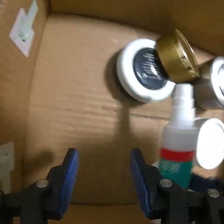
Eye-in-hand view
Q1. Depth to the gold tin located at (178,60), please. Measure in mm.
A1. 158 mm

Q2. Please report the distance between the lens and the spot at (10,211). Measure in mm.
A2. 62 mm

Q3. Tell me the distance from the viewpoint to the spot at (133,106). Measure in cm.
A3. 19.3 cm

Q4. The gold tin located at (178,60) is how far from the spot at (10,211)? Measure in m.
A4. 0.189 m

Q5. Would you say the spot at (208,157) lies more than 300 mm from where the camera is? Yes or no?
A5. no

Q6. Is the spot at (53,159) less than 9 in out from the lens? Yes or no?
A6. yes

